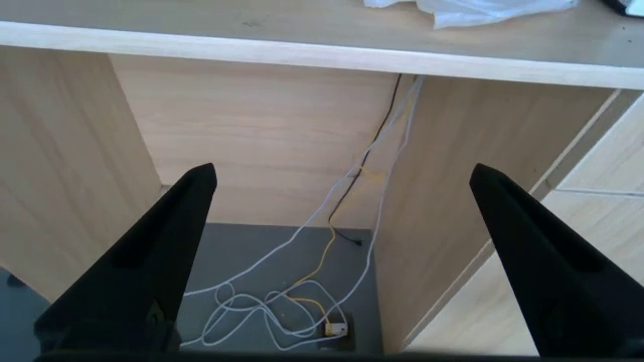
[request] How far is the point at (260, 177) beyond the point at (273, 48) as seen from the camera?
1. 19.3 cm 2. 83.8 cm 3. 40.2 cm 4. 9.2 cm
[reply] 2. 83.8 cm
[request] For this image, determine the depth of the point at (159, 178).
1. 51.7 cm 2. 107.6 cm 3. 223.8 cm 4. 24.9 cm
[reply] 2. 107.6 cm
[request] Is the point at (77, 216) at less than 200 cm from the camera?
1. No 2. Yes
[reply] 2. Yes
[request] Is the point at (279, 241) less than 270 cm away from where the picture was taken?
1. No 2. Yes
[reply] 2. Yes
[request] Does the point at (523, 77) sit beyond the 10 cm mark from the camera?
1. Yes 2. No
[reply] 1. Yes
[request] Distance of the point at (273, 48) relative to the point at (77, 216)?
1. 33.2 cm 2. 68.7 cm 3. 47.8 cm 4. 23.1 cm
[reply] 2. 68.7 cm
